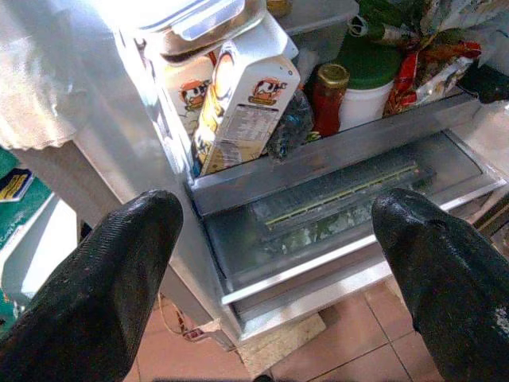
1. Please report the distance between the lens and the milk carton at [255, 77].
Its depth is about 310 millimeters.
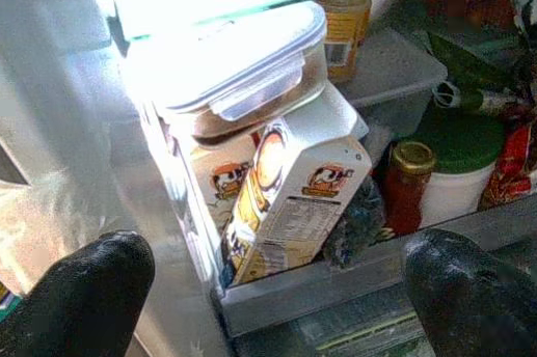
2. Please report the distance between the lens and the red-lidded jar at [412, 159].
Its depth is about 366 millimeters.
